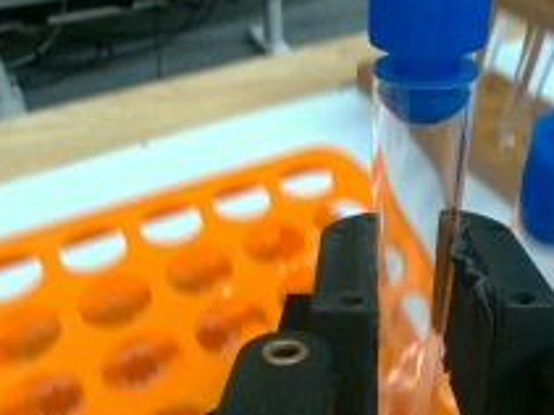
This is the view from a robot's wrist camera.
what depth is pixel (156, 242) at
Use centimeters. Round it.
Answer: About 17 cm.
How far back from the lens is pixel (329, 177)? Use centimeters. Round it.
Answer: About 20 cm.
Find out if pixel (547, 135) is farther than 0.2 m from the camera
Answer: No.
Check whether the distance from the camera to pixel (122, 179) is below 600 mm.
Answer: Yes.
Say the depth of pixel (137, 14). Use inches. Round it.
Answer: About 81 in.
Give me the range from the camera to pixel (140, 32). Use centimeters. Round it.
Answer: About 195 cm.
